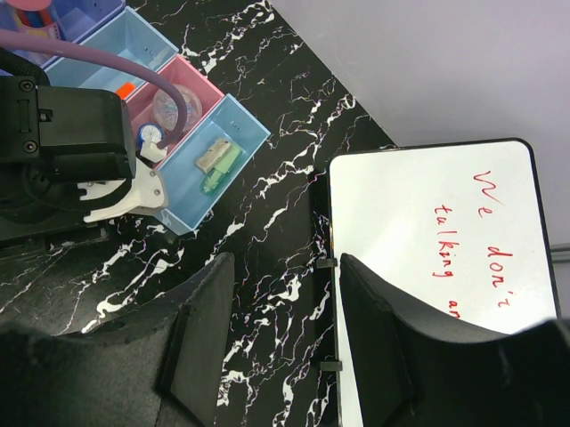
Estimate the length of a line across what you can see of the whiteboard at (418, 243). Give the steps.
True size ≈ 29.3 cm
Edge pixels: (334, 251), (545, 233)
Size in the image = √((545 − 334)² + (251 − 233)²) = 212 px
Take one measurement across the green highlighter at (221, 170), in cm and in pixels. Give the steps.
True size ≈ 8.5 cm
Edge pixels: (203, 193), (240, 147)
Size in the image = √((240 − 203)² + (193 − 147)²) = 59 px
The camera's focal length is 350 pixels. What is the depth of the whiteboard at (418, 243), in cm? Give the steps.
Distance from the camera = focal length × true size ÷ size in the image = 350 × 29.3 ÷ 212 = 48.4 cm
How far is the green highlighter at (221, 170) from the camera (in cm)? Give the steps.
Distance from the camera = focal length × true size ÷ size in the image = 350 × 8.5 ÷ 59 = 50.4 cm
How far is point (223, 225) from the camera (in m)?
0.487
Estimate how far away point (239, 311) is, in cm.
47.2
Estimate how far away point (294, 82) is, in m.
0.589
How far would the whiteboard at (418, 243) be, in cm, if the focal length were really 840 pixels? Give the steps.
Distance from the camera = focal length × true size ÷ size in the image = 840 × 29.3 ÷ 212 = 116.1 cm
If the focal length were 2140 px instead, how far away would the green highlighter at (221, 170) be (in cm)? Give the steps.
Distance from the camera = focal length × true size ÷ size in the image = 2140 × 8.5 ÷ 59 = 308.3 cm
